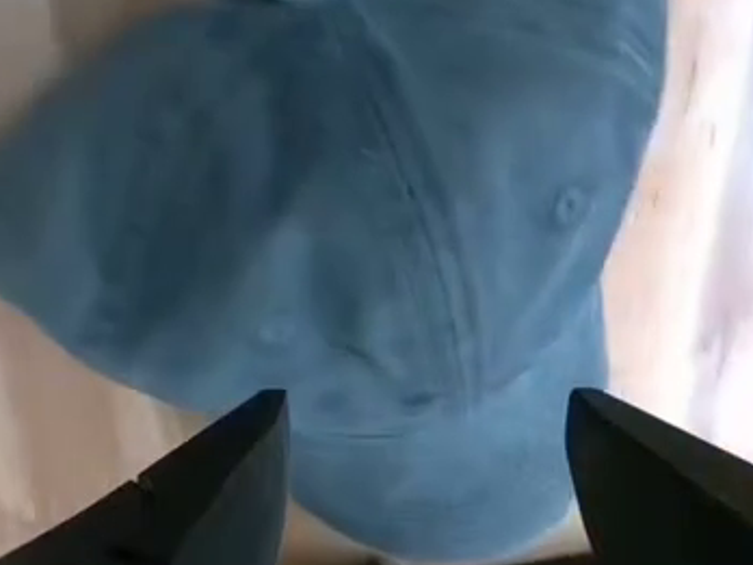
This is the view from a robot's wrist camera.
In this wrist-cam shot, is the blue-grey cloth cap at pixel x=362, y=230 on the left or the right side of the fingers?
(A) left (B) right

A

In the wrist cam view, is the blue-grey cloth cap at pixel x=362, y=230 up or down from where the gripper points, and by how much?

0.008 meters up

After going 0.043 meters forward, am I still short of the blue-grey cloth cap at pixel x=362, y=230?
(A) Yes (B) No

A

